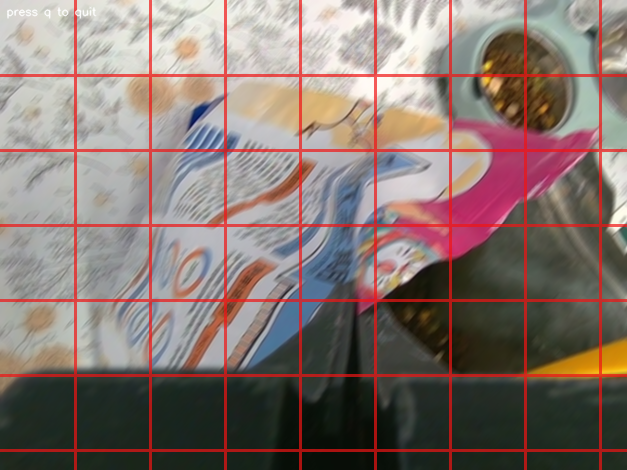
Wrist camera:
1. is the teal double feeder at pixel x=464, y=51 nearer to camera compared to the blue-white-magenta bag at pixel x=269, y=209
no
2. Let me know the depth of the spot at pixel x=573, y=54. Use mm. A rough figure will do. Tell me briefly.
Somewhere near 470 mm.
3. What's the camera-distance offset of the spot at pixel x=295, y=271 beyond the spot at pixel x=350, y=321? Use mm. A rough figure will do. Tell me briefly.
Depth difference is 61 mm.
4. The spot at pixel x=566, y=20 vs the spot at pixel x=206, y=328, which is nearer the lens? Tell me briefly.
The spot at pixel x=206, y=328 is the nearer one.
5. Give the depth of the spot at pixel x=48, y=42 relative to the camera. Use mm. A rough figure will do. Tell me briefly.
I'd estimate 420 mm.
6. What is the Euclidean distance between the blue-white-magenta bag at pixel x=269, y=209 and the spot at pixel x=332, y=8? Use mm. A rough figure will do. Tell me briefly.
Roughly 354 mm in a straight line.
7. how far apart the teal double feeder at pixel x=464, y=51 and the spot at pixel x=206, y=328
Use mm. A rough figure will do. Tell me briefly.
~411 mm
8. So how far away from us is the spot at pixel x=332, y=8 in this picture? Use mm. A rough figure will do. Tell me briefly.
Looks like 476 mm.
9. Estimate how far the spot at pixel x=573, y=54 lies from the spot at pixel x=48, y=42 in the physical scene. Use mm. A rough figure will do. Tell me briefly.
Somewhere around 507 mm.
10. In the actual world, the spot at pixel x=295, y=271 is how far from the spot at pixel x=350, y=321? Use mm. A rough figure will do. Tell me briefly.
Approximately 63 mm.
